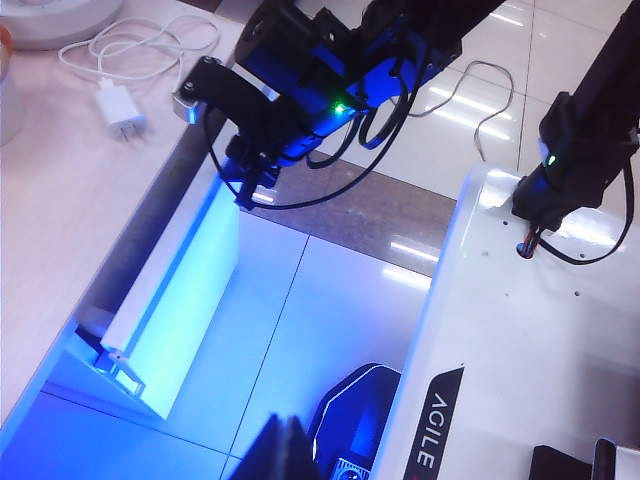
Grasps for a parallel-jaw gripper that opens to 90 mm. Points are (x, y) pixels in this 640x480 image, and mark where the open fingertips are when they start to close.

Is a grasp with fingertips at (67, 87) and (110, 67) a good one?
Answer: No

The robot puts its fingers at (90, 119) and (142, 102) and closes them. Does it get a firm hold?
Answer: Yes

